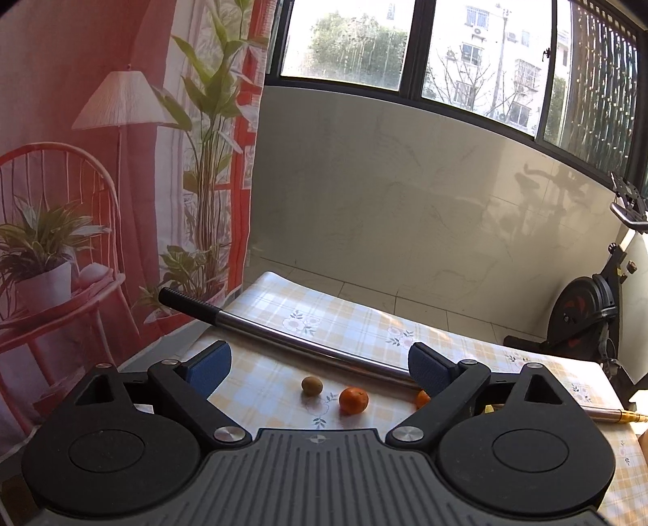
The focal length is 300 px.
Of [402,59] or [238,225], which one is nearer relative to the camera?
[238,225]

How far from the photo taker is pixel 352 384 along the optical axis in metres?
0.428

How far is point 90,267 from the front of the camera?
0.530 metres

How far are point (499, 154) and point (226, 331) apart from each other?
1.403m

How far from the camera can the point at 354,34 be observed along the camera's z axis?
1.247 meters

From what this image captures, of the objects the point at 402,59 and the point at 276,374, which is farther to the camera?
the point at 402,59

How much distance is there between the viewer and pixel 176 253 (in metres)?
0.788

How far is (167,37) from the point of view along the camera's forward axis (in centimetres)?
45.3

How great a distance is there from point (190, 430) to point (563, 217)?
1.748 m

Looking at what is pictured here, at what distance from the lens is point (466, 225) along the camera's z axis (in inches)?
53.98

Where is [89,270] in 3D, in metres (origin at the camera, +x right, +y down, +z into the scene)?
(-0.508, -0.006, 0.529)

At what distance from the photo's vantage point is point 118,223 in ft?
1.885

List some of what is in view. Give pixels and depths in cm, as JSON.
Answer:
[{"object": "long metal rod", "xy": [292, 344], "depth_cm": 45.7}, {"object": "kiwi", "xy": [312, 385], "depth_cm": 39.7}, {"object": "checked tabletop", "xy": [357, 320], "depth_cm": 58.1}]

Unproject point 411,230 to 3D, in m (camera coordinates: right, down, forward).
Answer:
(0.469, -0.217, 1.470)

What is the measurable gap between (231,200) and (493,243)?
1.255 m

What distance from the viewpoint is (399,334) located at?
0.558 meters

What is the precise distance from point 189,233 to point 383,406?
691 mm

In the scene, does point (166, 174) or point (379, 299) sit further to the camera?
point (379, 299)
